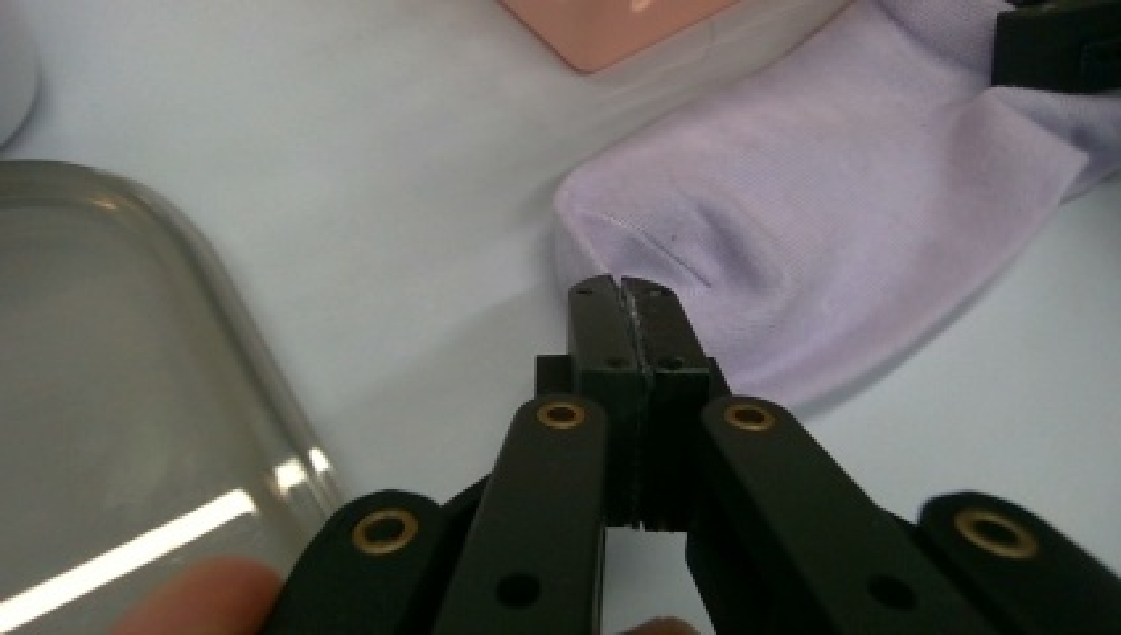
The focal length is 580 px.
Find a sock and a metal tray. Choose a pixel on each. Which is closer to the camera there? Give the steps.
Sock: at (831, 197), depth ≈ 13.9 cm
Metal tray: at (165, 469), depth ≈ 9.3 cm
Comparison: 9.3 < 13.9
Answer: metal tray
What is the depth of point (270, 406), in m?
0.100
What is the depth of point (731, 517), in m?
0.064
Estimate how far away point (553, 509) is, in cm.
5.7
